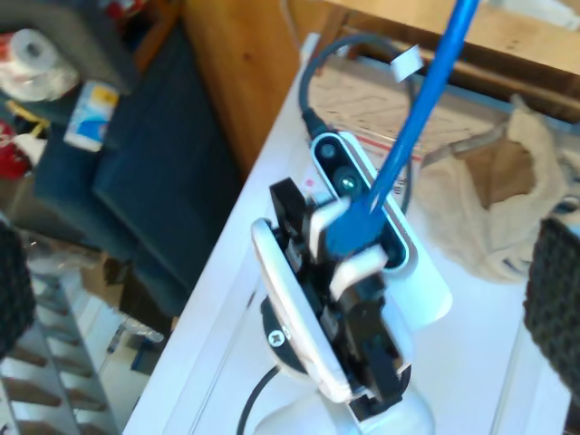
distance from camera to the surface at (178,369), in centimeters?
The camera is 148.9 centimeters from the surface at (178,369).
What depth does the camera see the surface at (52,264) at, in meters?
I'd estimate 3.440 meters.
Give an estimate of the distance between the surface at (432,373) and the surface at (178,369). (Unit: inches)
The distance is about 26.5 inches.
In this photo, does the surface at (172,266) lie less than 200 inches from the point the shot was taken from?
yes
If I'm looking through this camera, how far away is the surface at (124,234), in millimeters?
About 2304 millimeters.
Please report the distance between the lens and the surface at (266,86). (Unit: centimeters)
Depth: 232.8 centimeters.
